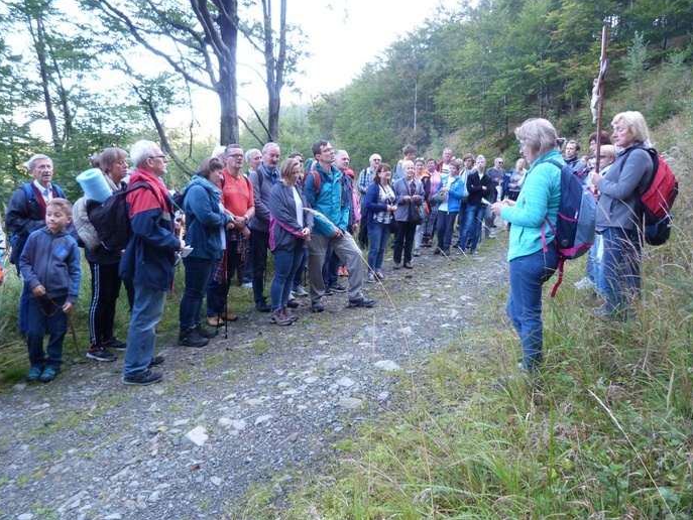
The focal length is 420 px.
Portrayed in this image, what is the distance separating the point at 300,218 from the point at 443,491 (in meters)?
4.12

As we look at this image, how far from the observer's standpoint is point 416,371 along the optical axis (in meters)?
3.83

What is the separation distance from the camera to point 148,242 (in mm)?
3918

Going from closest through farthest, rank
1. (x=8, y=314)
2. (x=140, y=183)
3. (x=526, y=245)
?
1. (x=526, y=245)
2. (x=140, y=183)
3. (x=8, y=314)

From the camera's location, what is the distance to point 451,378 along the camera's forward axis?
139 inches

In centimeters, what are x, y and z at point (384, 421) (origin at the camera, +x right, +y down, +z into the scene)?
(28, 120, 308)

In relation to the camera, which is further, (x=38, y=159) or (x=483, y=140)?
(x=483, y=140)

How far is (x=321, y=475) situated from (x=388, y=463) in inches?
16.7

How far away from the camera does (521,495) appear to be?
6.31 ft

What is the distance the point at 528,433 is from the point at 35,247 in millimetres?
4806

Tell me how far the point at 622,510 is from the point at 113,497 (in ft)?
9.13

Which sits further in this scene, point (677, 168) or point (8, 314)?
point (677, 168)

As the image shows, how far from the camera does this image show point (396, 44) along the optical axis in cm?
4468

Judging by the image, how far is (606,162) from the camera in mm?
5496

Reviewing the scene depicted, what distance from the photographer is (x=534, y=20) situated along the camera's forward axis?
29091 millimetres

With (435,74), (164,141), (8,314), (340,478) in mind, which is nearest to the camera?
(340,478)

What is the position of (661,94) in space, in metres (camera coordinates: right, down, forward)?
(15.05, -7.94, 19.90)

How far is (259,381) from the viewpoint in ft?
13.1

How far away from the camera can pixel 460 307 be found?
568 cm

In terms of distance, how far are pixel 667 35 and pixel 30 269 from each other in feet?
116

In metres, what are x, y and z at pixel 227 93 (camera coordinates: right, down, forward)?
(-2.58, -3.61, 9.01)

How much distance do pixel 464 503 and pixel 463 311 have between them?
3.64 meters

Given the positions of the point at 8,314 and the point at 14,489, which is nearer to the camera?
the point at 14,489
